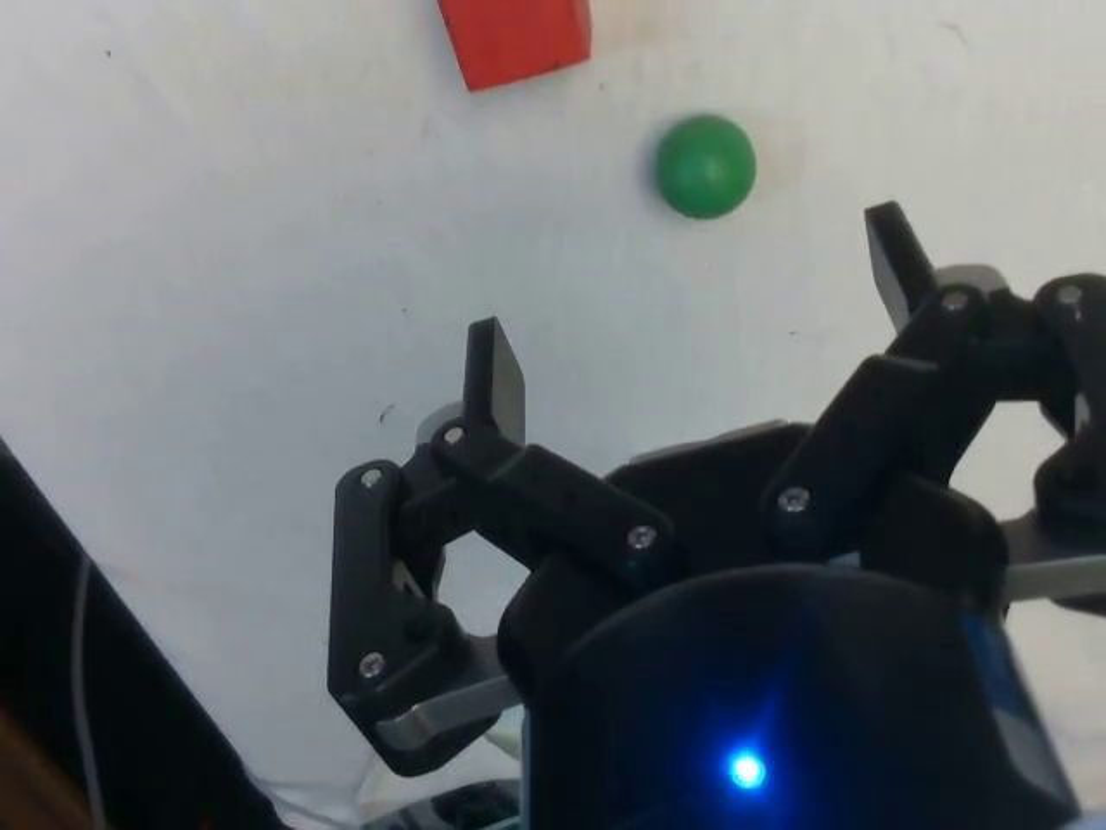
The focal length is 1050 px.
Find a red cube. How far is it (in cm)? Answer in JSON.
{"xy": [514, 38], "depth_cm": 39.8}
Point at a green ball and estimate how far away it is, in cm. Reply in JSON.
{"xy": [705, 166], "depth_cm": 44.3}
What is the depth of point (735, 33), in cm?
44.2
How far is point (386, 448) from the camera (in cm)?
60.4
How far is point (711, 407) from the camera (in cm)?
57.3
